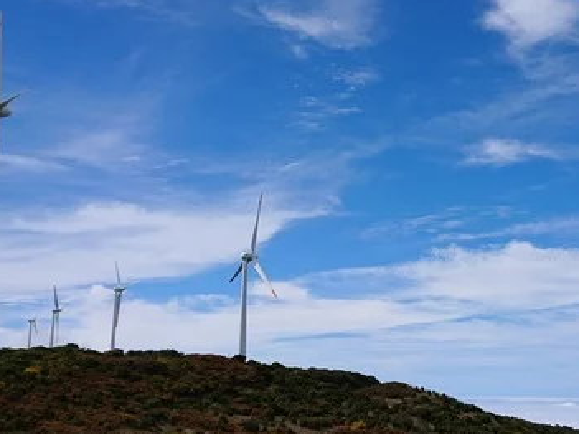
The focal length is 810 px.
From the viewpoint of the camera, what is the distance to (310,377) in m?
60.8

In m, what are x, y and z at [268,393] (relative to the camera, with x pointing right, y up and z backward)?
(-1.26, -11.12, -52.04)

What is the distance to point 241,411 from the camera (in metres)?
45.9

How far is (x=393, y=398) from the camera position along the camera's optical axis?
185ft

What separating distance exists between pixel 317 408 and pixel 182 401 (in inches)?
310

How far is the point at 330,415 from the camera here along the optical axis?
153 feet

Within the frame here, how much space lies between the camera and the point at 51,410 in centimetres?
4085

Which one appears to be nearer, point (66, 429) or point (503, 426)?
point (66, 429)

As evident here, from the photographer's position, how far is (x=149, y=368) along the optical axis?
5544cm

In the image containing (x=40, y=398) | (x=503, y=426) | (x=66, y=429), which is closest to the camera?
(x=66, y=429)

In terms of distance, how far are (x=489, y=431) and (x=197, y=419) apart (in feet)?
55.9

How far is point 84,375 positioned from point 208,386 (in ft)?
24.5

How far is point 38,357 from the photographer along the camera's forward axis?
5781cm

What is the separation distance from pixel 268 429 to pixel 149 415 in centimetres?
583

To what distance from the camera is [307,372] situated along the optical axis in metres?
62.9

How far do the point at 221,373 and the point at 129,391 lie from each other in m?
9.38

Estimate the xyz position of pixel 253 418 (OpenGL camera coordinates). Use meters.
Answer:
(-1.83, -10.62, -43.70)

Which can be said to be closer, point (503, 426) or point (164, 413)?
point (164, 413)

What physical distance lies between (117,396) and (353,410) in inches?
529

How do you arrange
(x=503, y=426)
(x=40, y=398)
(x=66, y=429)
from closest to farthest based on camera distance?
(x=66, y=429) → (x=40, y=398) → (x=503, y=426)

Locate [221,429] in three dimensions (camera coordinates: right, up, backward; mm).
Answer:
(-3104, -10024, -39215)

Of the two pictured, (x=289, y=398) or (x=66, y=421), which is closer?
(x=66, y=421)

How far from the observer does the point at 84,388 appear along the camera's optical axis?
47.5m
